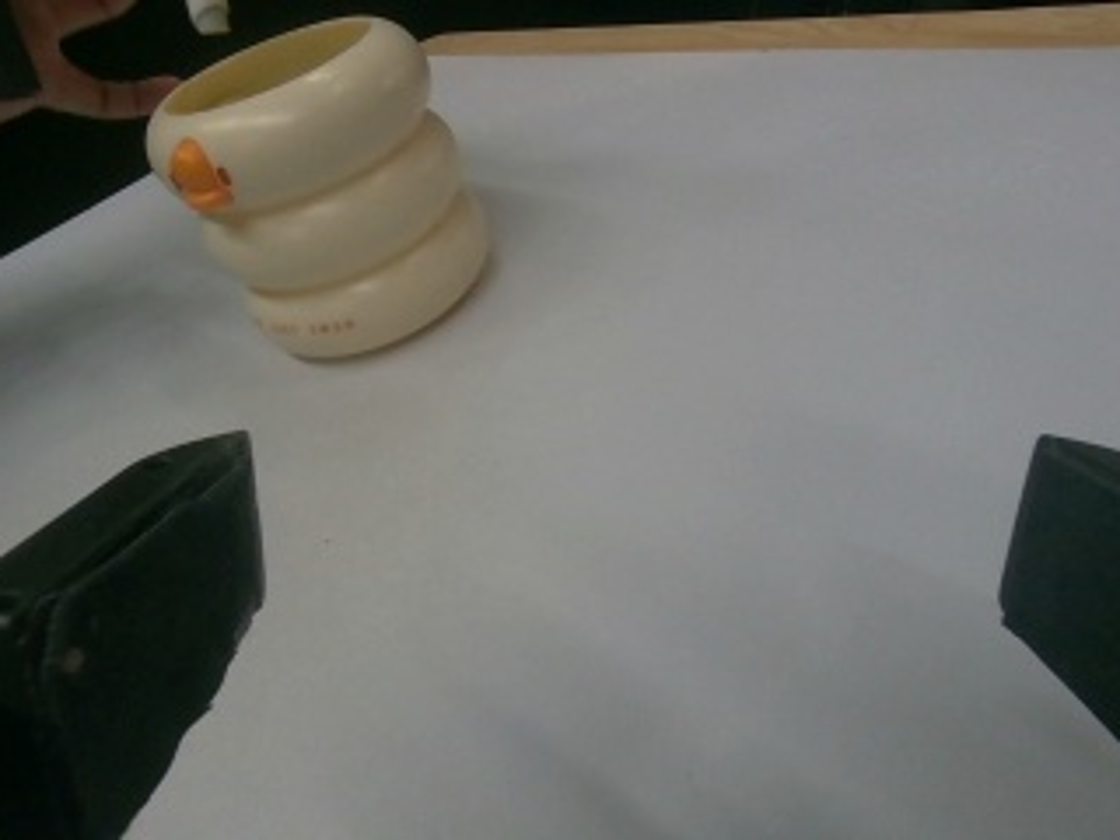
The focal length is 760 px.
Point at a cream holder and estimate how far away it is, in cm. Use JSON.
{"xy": [302, 148], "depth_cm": 23.7}
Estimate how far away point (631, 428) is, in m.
0.226
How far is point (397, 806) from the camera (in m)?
0.162
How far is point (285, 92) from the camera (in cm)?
23.4
